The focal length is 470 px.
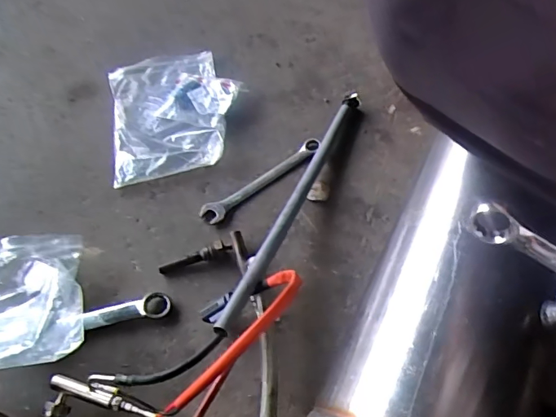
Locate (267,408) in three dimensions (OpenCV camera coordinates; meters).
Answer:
(-0.010, 0.189, 0.440)

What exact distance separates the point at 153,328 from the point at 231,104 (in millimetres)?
334

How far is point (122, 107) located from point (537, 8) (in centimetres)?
60.3

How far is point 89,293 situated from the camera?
1.815 ft

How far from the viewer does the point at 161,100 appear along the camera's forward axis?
71.9 cm

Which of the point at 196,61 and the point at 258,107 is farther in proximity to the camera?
the point at 196,61

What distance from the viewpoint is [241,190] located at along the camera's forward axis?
613 millimetres

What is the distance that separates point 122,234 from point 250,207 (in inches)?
6.53

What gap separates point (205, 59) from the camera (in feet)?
2.51

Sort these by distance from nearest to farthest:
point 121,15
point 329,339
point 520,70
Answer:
point 520,70, point 329,339, point 121,15

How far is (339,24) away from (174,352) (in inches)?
24.19

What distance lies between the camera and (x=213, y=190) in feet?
2.04

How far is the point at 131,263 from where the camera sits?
569mm

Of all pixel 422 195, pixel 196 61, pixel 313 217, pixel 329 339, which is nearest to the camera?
pixel 422 195

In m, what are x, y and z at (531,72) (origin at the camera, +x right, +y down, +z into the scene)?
(0.139, -0.075, 0.256)

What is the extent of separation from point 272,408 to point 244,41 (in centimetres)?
59.9

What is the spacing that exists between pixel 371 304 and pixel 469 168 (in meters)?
0.13

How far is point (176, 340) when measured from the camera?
20.45 inches

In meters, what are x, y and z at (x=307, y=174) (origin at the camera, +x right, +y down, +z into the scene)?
(0.038, -0.043, 0.590)

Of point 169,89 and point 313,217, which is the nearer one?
point 313,217

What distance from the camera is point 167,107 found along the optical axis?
704mm

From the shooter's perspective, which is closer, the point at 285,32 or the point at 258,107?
the point at 258,107

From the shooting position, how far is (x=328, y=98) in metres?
0.70
